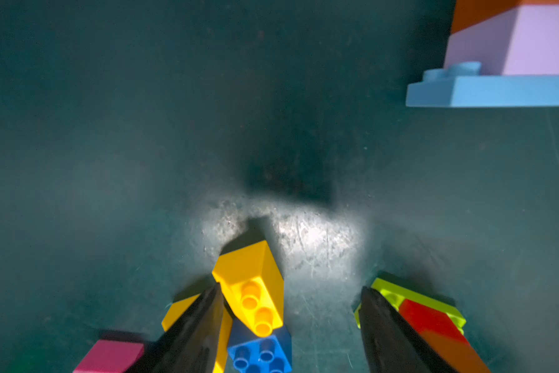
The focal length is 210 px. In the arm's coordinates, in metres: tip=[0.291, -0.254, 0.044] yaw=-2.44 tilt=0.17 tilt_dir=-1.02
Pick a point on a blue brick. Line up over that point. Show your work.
Blue brick: at (260, 353)
Spot straight below the gripper: (290, 254)
Offset right in the picture ≈ -0.018 m
Offset up in the picture ≈ -0.046 m
Picture right, in the arm's axes = (cos(yaw), sin(yaw)) = (cos(-2.44), sin(-2.44)) = (-0.764, -0.645)
Picture up, in the arm's axes = (-sin(yaw), cos(yaw)) = (0.645, -0.764)
Move = offset right × picture right + offset up × picture up = -0.018 × (-0.764, -0.645) + (-0.046) × (0.645, -0.764) = (-0.016, 0.047) m
Target = tip + move = (0.291, -0.254) + (-0.016, 0.047) = (0.275, -0.207) m
Distance to move = √((-0.016)² + 0.047²) = 0.050 m
Lined up before the move (within 0.02 m)? 0.050 ≥ 0.02, so no
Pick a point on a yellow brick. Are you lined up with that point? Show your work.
Yellow brick: at (250, 286)
Spot straight below the gripper: (290, 254)
Offset right in the picture ≈ -0.020 m
Offset up in the picture ≈ 0.003 m
Picture right, in the arm's axes = (cos(yaw), sin(yaw)) = (cos(-2.44), sin(-2.44)) = (-0.764, -0.645)
Picture up, in the arm's axes = (-sin(yaw), cos(yaw)) = (0.645, -0.764)
Move = offset right × picture right + offset up × picture up = -0.020 × (-0.764, -0.645) + 0.003 × (0.645, -0.764) = (0.017, 0.011) m
Target = tip + move = (0.291, -0.254) + (0.017, 0.011) = (0.308, -0.243) m
Distance to move = √(0.017² + 0.011²) = 0.02025 m
Lined up (within 0.02 m)? 0.02025 ≥ 0.02, so no
